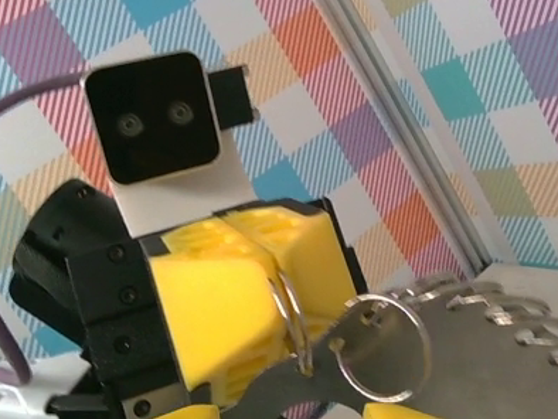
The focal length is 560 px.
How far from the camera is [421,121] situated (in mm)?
906

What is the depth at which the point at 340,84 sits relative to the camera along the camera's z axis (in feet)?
2.94

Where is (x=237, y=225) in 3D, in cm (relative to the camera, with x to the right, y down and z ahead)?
(-1.2, 0.5, 16.2)

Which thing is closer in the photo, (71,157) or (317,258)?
(317,258)

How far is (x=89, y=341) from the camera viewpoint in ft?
0.60

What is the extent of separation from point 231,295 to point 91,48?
71.7 cm

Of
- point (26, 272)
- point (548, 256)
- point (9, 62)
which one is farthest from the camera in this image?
point (548, 256)

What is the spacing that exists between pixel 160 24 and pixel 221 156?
2.122 feet

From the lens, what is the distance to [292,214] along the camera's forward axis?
0.16m

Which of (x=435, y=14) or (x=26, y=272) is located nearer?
(x=26, y=272)

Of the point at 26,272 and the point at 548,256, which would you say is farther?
the point at 548,256

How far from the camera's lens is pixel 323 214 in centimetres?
15.3

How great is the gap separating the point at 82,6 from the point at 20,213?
0.950 ft

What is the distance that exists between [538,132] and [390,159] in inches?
10.15

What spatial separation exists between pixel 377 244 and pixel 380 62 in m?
0.29

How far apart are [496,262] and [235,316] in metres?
0.89

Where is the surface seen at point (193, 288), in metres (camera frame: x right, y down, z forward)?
(-0.020, 0.019, 0.133)

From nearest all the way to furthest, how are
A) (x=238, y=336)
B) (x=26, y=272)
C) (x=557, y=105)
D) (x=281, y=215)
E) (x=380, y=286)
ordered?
(x=238, y=336) < (x=281, y=215) < (x=26, y=272) < (x=557, y=105) < (x=380, y=286)

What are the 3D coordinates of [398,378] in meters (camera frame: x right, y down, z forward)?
(0.029, 0.041, 0.134)

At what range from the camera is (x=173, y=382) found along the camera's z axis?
0.628 feet

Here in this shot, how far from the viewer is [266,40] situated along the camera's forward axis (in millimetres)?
850

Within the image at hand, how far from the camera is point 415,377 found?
13.4 cm

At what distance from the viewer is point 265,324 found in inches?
4.77
